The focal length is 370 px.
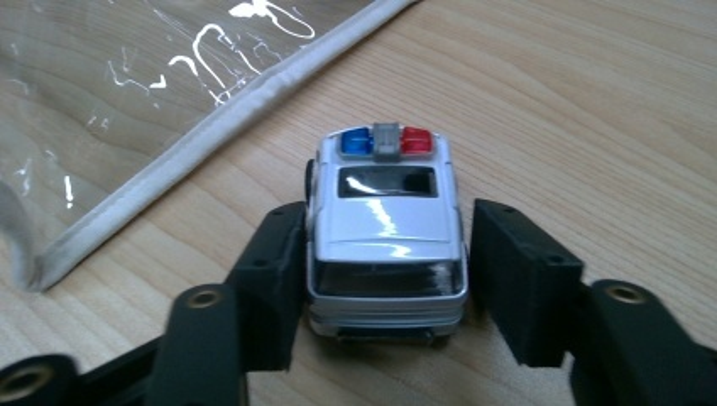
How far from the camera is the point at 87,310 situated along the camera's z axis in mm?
105

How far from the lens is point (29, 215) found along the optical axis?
122 mm

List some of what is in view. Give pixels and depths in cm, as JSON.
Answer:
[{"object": "small silver toy police car", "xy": [384, 210], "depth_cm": 7.9}]

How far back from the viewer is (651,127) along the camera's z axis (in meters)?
0.14

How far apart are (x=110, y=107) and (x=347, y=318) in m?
0.14

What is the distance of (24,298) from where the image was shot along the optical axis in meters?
0.11

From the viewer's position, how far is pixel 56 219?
121 millimetres

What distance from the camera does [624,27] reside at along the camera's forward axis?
0.548ft

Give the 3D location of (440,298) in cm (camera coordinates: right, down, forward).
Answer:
(1.7, 1.9, 7.4)

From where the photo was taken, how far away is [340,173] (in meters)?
0.09

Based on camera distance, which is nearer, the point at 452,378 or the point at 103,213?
the point at 452,378

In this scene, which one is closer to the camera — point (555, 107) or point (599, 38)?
point (555, 107)

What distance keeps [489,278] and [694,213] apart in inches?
3.42

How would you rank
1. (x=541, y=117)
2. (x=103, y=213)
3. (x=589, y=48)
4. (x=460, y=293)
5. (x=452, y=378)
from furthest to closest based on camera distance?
(x=589, y=48), (x=541, y=117), (x=103, y=213), (x=452, y=378), (x=460, y=293)

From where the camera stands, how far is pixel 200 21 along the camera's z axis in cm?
17.6

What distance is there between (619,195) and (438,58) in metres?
0.09

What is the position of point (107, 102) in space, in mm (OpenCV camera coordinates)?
(-102, -41, 148)

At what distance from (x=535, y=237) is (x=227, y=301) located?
0.06 m
